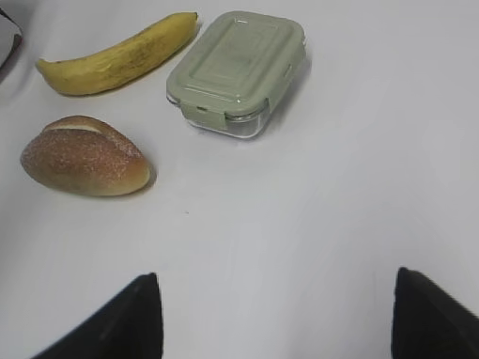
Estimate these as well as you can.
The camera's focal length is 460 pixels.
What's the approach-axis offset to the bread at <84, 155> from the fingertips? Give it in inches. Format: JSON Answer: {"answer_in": 10.8}
